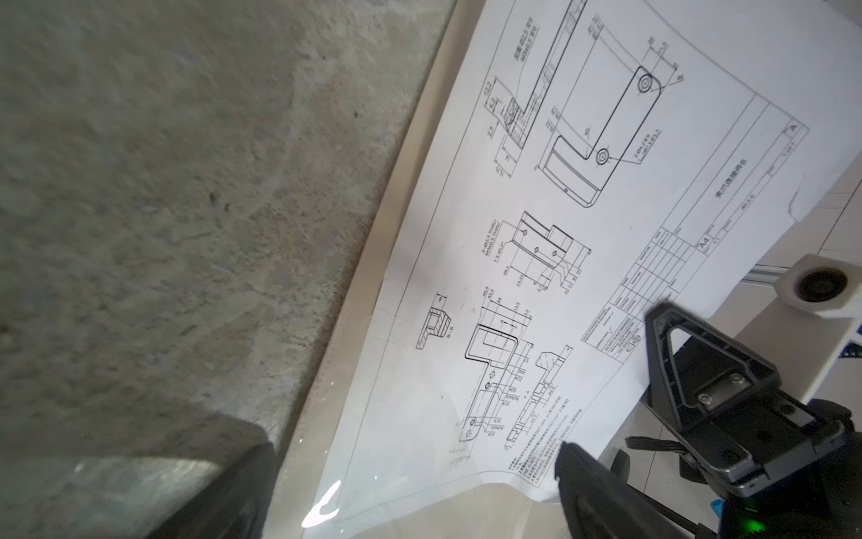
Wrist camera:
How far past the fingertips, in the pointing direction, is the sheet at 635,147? I'd say 4 inches.
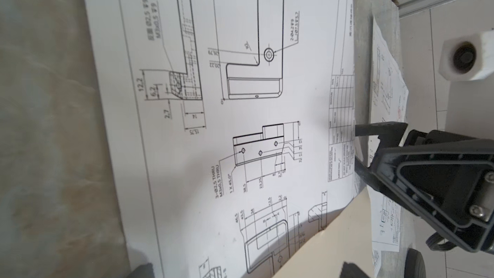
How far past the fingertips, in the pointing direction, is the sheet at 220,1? I'd say 3 inches.
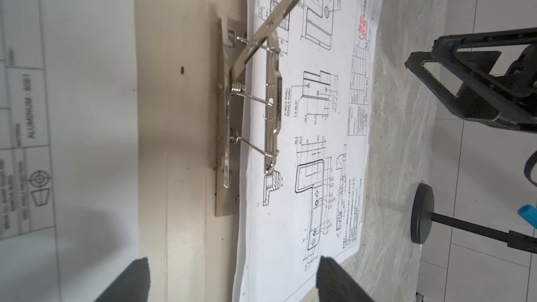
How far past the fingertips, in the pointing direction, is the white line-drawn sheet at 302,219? I'd say 3 inches.
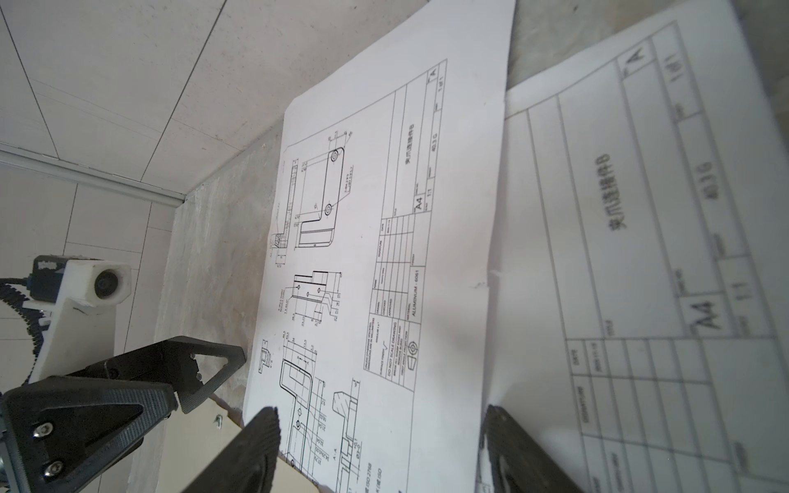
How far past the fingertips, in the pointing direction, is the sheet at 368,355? I'd say 2 inches.
